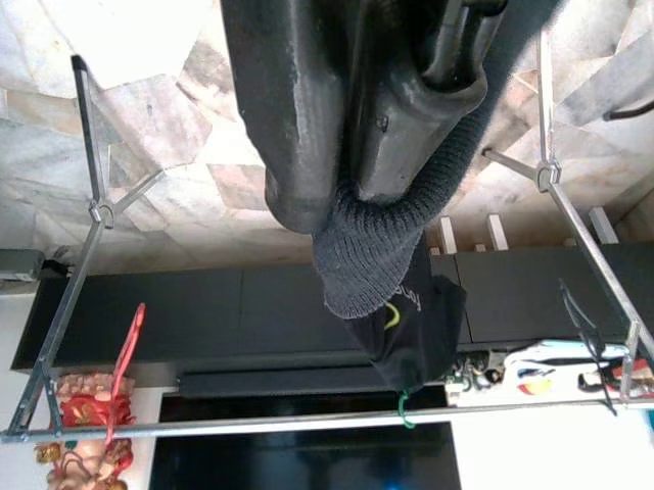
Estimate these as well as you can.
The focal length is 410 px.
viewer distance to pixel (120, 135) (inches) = 46
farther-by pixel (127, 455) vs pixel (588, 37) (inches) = 17
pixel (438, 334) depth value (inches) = 33
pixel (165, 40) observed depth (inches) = 37
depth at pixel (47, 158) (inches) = 49
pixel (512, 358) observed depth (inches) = 51
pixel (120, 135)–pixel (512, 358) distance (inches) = 55
